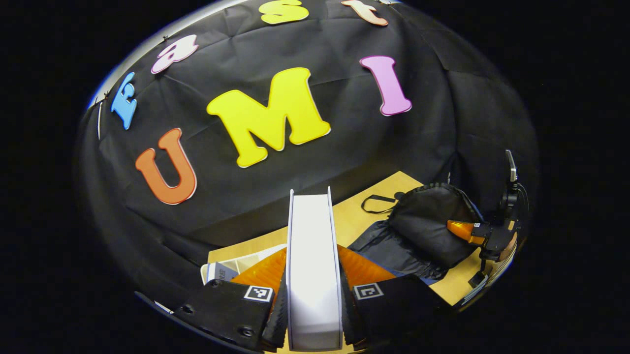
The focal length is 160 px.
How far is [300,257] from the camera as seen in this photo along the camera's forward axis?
10.4cm

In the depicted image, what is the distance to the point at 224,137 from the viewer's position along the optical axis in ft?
1.420

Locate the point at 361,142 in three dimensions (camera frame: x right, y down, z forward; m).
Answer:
(0.184, -0.162, 0.568)

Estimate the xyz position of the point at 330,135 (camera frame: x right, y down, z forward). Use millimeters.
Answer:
(57, -177, 529)

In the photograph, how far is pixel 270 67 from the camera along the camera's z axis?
0.359m

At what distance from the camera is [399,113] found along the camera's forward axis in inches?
20.67

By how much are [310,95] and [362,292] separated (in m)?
0.541

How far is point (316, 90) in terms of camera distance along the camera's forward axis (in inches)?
17.21

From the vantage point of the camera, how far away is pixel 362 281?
0.239 feet

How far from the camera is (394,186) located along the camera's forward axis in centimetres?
68.2

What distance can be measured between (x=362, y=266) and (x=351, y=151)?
1.743 ft

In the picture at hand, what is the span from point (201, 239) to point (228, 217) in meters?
0.259

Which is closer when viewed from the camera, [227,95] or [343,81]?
[227,95]

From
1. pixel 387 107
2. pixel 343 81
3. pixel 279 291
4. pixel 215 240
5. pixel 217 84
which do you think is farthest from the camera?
pixel 215 240

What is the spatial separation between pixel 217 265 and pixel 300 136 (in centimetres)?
52.0

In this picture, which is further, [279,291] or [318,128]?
[318,128]

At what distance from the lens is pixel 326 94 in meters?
0.451

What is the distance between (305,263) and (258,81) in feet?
1.740

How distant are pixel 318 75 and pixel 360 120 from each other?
241 mm

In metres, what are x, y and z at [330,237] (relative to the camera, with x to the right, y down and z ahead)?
(0.014, 0.053, 0.118)

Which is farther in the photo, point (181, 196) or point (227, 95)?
point (181, 196)

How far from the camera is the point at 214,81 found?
1.072 ft

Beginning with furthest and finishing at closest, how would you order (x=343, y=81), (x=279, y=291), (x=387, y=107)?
(x=387, y=107) → (x=343, y=81) → (x=279, y=291)
